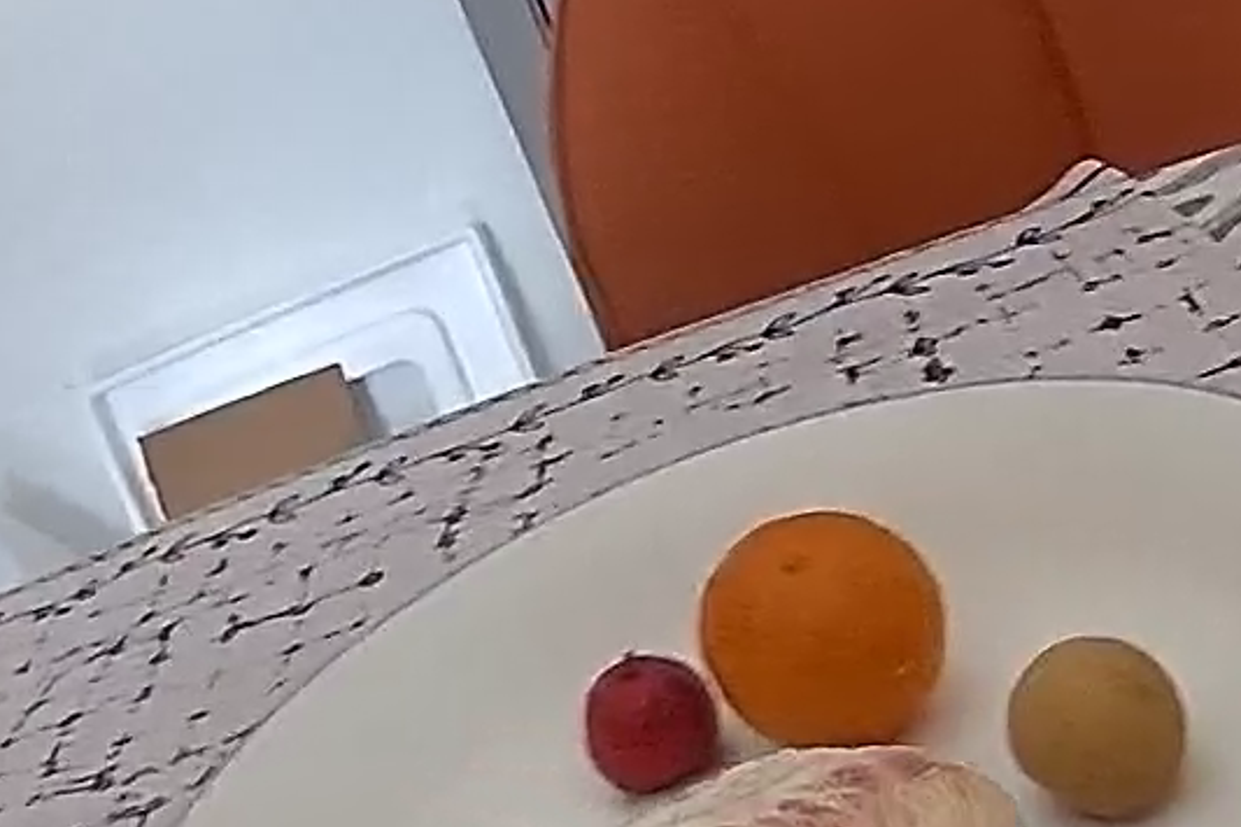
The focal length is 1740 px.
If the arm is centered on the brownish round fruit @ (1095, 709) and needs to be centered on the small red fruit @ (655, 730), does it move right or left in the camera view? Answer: left
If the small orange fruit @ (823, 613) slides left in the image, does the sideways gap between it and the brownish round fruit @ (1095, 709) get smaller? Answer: no
